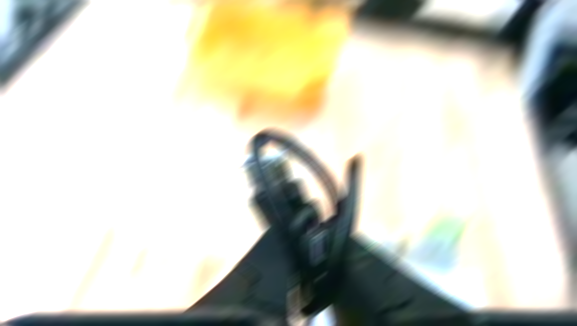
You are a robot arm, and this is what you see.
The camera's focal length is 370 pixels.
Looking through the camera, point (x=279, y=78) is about 0.54m away.
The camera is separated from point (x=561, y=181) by 0.47m.
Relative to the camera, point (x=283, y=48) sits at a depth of 0.57m.
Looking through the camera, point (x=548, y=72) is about 0.65m away.
